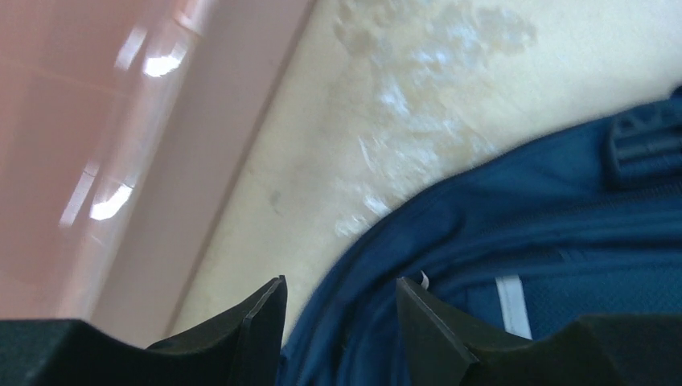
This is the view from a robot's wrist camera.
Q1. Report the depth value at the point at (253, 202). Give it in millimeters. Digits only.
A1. 262

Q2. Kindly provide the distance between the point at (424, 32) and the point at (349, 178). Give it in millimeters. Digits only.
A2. 105

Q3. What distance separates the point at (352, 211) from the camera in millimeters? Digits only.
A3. 237

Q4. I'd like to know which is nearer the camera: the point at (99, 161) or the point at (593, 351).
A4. point at (593, 351)

